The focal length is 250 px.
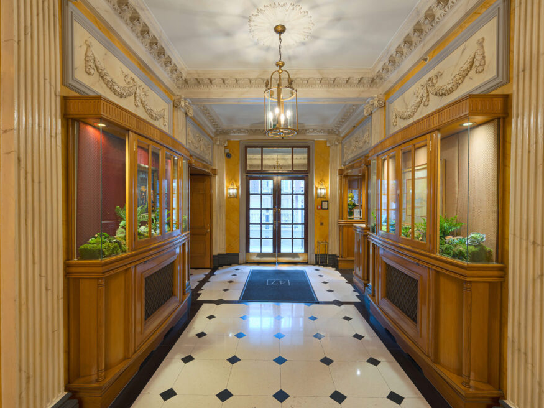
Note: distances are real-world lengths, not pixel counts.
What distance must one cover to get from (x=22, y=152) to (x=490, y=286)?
12.0ft

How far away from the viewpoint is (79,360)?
6.92 ft

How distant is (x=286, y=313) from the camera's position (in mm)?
4091

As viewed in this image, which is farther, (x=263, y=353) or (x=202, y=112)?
(x=202, y=112)

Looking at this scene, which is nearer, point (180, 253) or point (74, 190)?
point (74, 190)

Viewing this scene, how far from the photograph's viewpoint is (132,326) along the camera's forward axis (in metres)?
2.50

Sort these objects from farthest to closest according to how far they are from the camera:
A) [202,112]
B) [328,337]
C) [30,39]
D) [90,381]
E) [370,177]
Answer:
1. [202,112]
2. [370,177]
3. [328,337]
4. [90,381]
5. [30,39]

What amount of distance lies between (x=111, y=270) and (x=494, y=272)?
10.5ft

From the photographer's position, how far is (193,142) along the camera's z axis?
549cm

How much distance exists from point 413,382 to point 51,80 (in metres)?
4.14

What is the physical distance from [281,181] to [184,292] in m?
4.27

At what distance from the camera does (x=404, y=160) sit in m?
3.01

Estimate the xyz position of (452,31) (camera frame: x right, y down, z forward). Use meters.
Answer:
(1.87, -1.79, 2.63)

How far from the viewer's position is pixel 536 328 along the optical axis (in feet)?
5.78

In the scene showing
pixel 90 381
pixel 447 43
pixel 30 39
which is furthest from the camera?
pixel 447 43

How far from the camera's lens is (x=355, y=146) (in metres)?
5.87

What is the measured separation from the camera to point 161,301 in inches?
129

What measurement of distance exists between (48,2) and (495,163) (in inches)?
148

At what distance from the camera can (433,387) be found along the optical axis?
2.43m

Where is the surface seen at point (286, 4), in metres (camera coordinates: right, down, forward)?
(0.16, -2.21, 2.80)

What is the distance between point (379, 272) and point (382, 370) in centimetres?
135

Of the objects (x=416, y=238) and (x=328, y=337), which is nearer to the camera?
(x=416, y=238)

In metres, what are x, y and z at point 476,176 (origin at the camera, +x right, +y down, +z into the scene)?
(1.86, -0.24, 2.31)
